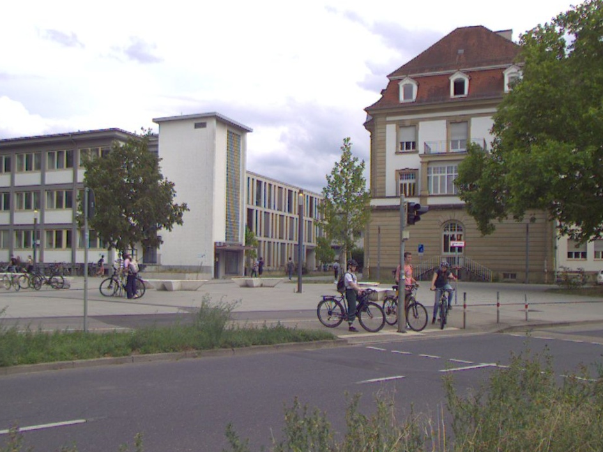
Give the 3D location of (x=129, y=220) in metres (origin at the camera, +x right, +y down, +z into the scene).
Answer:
(-6.15, -0.19, 22.15)

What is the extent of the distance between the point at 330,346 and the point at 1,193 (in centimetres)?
5344

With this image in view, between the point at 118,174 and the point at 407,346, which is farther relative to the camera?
the point at 118,174

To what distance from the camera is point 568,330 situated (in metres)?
15.4

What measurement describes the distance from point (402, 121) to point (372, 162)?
14.1 feet

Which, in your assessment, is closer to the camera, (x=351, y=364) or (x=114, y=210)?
(x=351, y=364)

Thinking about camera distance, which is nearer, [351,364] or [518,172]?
[351,364]

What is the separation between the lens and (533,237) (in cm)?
5000

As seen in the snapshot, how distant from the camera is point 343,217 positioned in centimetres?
4286

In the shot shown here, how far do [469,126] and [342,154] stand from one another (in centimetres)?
1775

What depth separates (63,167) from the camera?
51211 mm

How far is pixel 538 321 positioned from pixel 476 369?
10000 millimetres

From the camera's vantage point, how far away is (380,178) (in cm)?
5793

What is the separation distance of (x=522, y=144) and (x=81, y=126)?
33028 mm

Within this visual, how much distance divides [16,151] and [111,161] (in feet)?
119

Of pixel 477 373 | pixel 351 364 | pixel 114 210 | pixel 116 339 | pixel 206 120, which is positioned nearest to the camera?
pixel 477 373

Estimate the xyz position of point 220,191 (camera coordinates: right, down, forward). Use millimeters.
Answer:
(-6924, -2738, 52748)

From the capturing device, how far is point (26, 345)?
941cm

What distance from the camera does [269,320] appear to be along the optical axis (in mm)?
15521

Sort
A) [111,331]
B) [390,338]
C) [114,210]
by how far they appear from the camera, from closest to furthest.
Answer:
[111,331], [390,338], [114,210]

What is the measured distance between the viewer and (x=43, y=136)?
169 feet

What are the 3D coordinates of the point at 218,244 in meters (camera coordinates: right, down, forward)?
(-7.00, 1.48, 52.52)

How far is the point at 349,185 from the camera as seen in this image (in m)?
42.8
